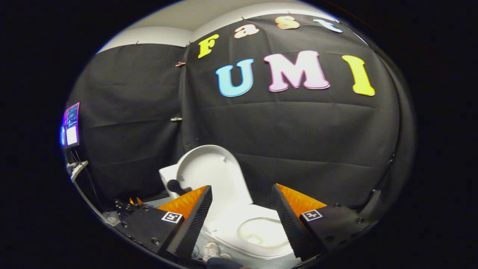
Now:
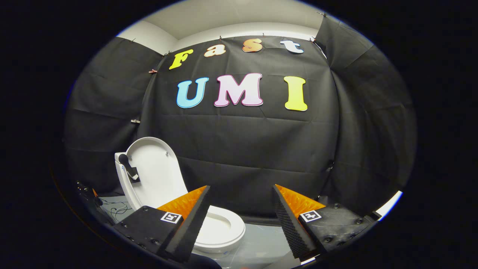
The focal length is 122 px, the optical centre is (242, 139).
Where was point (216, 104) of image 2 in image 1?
[271, 88]
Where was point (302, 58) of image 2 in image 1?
[346, 37]
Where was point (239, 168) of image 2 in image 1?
[308, 164]
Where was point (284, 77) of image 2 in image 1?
[342, 56]
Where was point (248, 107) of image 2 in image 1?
[312, 91]
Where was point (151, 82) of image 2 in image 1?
[183, 75]
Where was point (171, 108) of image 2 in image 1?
[216, 98]
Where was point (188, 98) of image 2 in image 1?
[233, 84]
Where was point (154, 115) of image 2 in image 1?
[196, 108]
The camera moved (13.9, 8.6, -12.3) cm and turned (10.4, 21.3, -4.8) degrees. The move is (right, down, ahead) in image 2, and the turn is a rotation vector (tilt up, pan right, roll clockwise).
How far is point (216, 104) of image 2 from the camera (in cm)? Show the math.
Same point in image 1: (271, 88)
Lens distortion: too large to triangulate
Estimated depth ≈ 89.7 cm
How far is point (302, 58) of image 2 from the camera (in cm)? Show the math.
Same point in image 1: (346, 37)
Lens distortion: too large to triangulate
Estimated depth ≈ 78.3 cm
